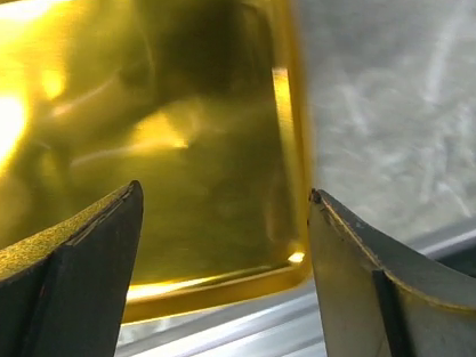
Would the hand remain short of the shiny gold rectangular metal tray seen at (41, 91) following a 7.9 centimetres forward move along its axis? Answer: no
Is the closest approach of the TCP's axis to the shiny gold rectangular metal tray within 3.4 centimetres? Answer: no
